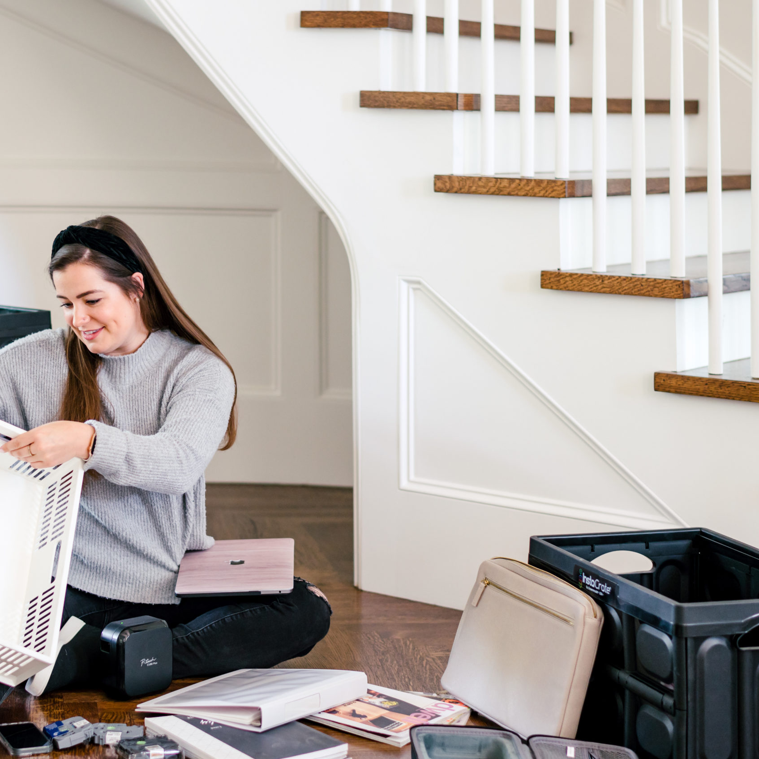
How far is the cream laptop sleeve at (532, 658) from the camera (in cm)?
175.8
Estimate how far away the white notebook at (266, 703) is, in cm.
189.5
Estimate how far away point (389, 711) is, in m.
1.888
